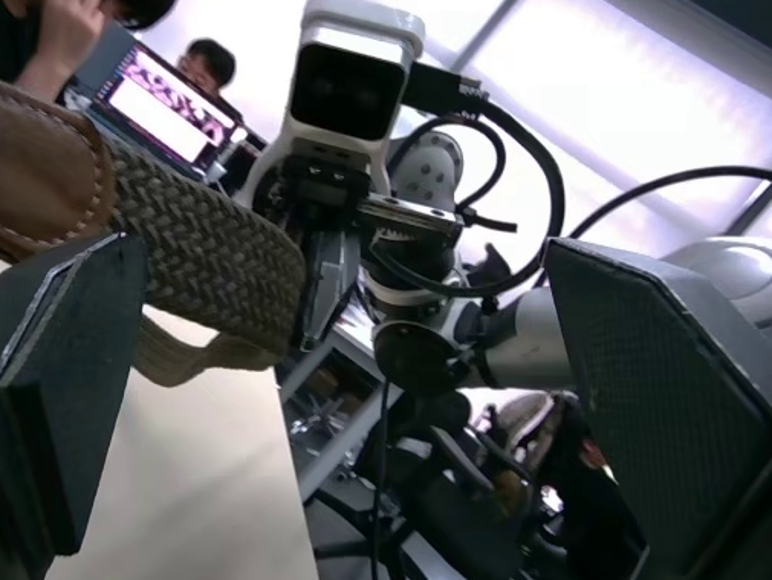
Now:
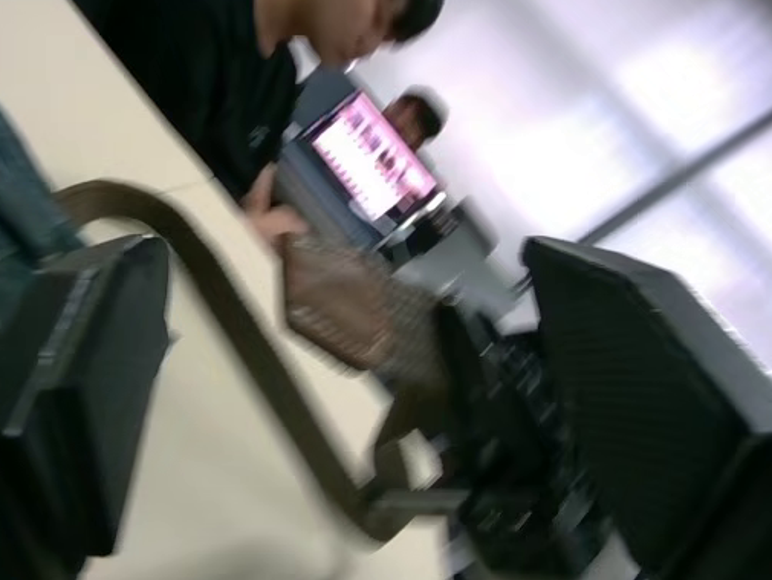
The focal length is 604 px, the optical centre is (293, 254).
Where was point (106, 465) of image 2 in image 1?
on the gripper
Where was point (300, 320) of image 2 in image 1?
moved
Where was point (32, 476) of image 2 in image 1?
on the gripper
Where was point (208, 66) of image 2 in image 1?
out of view
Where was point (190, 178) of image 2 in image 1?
out of view
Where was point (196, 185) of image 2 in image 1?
out of view
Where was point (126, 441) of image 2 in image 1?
on the gripper
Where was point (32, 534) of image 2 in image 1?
on the gripper
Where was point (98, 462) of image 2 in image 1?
on the gripper
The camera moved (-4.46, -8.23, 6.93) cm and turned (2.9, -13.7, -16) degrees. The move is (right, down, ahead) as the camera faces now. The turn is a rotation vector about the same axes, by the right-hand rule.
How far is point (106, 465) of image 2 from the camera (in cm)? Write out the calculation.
In image 1: it moves with the camera, so can't triangulate
Depth ≈ 6.7 cm
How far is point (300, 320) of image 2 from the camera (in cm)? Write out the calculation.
In image 1: it moved, so can't triangulate
Depth ≈ 16.0 cm
